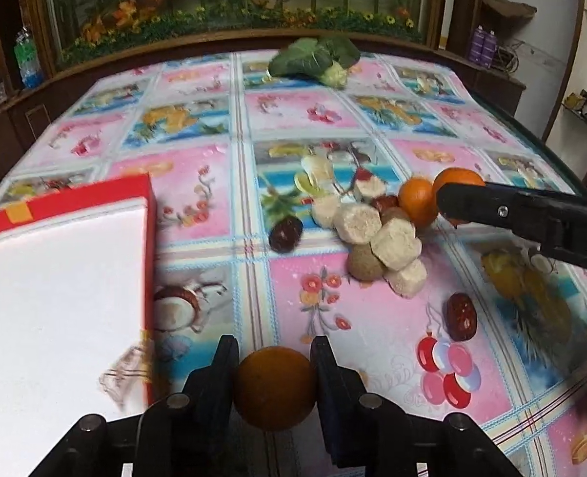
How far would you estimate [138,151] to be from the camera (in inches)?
10.88

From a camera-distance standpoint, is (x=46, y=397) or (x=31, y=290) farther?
(x=31, y=290)

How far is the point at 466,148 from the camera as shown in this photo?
0.319 m

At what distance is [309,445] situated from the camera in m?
0.110

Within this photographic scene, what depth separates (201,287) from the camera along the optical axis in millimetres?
167

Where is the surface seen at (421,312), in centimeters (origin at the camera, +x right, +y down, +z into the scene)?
(7.6, 4.2, 16.1)

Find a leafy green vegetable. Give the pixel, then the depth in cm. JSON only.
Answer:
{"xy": [314, 60], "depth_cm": 40.0}

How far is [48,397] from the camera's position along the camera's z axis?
3.97 inches

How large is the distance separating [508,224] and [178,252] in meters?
0.185

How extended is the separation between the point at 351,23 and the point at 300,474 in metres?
1.486

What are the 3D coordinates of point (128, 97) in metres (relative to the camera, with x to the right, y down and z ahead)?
(-0.265, -0.239, 0.404)

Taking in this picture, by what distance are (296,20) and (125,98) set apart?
1005 mm

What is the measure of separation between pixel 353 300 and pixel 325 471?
0.094 metres

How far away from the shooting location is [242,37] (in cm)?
101.4

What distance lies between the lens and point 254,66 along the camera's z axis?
46.7 cm

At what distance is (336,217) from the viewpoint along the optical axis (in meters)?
0.184

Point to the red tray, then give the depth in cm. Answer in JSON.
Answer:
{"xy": [148, 228], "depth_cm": 16.2}

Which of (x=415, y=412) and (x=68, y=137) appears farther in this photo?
(x=68, y=137)

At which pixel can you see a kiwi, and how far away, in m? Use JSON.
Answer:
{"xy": [363, 259], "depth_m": 0.165}

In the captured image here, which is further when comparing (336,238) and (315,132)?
(315,132)
